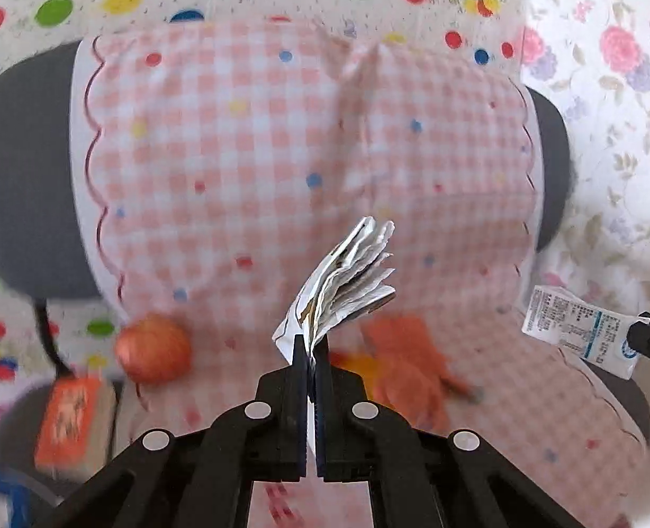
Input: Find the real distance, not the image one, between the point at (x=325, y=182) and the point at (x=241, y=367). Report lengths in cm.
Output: Roughly 21.6 cm.
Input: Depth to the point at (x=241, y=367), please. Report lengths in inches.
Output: Roughly 13.4 in.
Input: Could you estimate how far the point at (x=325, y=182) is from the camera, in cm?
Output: Roughly 29.5 cm.
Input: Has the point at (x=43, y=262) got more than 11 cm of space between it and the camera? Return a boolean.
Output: True
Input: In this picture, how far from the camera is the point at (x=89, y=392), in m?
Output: Roughly 0.235 m.
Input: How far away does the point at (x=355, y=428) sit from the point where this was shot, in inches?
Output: Roughly 2.9 in.
